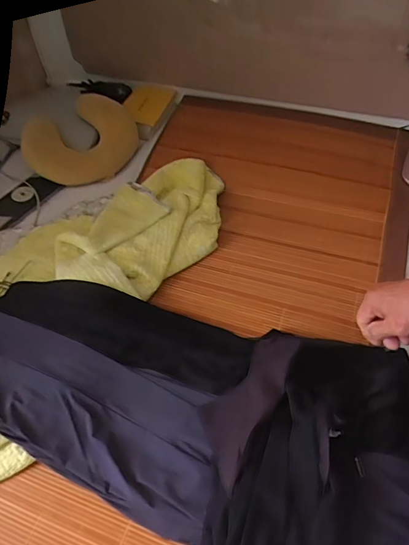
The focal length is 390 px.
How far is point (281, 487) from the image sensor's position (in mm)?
565

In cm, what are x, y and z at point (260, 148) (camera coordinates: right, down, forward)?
(16.4, -36.4, 115.3)

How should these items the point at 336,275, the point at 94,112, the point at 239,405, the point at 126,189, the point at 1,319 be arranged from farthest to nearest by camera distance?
the point at 94,112 > the point at 126,189 > the point at 336,275 > the point at 1,319 > the point at 239,405

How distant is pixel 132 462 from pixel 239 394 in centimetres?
21.9

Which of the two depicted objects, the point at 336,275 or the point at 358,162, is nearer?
the point at 336,275

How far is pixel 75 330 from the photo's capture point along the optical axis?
781 millimetres

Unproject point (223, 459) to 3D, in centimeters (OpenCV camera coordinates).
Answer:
(3.2, 30.6, 64.0)

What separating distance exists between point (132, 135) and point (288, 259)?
0.641m

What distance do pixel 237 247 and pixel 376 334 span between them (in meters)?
0.518

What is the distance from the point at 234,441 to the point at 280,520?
0.416ft

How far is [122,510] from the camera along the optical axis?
649mm

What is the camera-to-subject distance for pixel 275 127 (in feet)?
3.963

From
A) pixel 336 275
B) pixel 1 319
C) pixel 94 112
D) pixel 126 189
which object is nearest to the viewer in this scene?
pixel 1 319

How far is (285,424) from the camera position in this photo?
0.619 meters

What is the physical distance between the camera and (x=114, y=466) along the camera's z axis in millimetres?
679

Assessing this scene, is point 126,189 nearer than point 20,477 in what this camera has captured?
No

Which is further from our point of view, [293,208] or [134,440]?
[293,208]

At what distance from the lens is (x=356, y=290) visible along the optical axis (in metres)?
0.890

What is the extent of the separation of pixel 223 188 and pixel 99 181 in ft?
1.197

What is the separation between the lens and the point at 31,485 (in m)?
0.682

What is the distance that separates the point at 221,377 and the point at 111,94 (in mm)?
1018

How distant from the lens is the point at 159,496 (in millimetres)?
648

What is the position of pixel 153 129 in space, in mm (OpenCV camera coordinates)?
(-159, -448, 1230)
